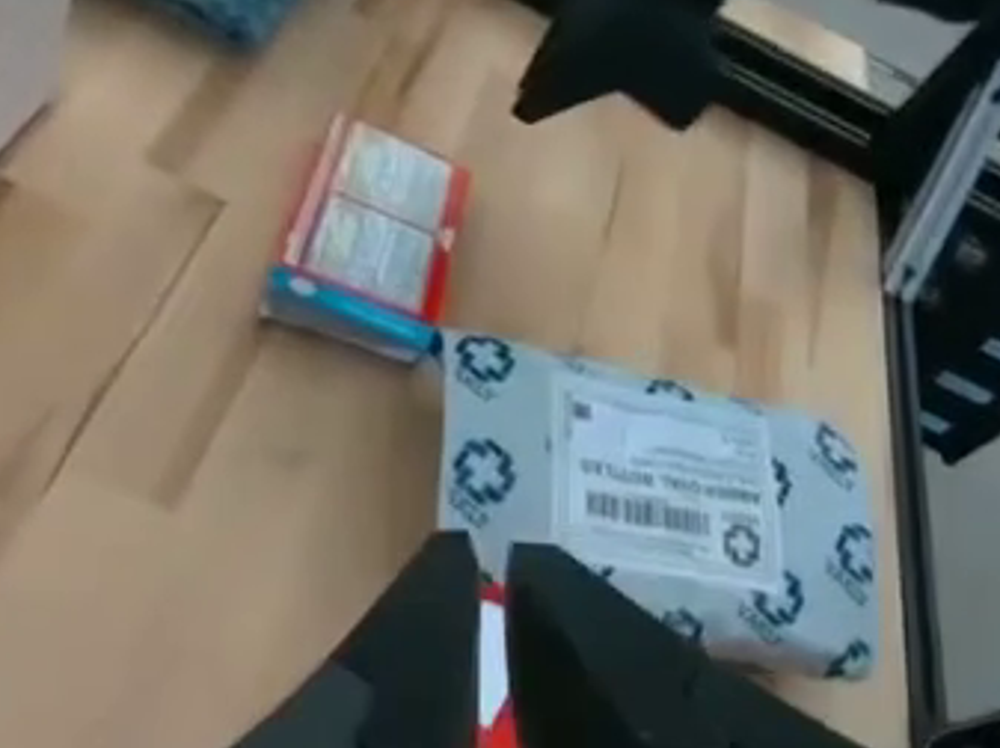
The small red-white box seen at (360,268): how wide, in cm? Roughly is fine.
Somewhere near 7 cm.
